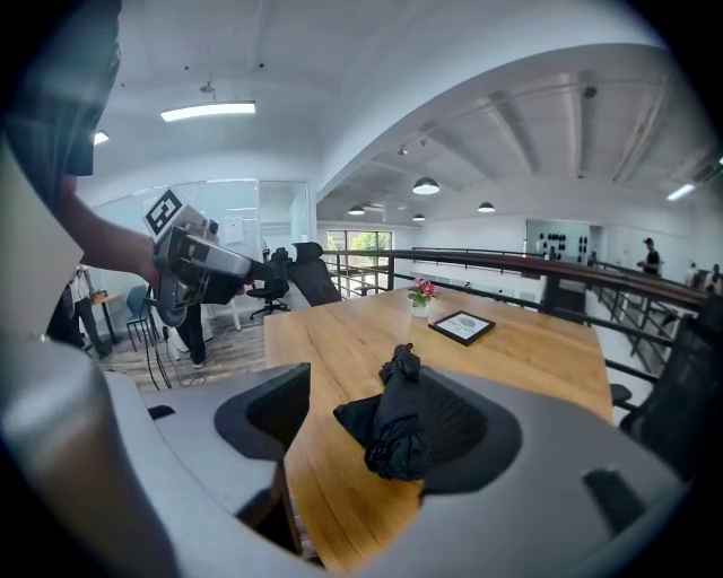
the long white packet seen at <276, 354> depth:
Not visible.
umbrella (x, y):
<395, 421>
